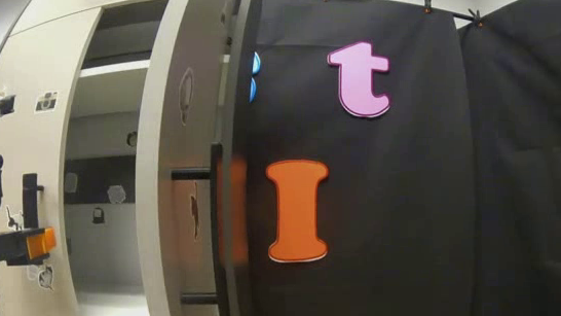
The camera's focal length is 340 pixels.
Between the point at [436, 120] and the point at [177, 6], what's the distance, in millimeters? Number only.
909
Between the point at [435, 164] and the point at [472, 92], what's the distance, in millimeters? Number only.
350
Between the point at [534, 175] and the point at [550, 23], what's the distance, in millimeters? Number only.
554
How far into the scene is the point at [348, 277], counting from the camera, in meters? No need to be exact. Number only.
0.85
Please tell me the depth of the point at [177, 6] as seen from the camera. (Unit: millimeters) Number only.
215
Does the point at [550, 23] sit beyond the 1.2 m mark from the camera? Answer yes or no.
No
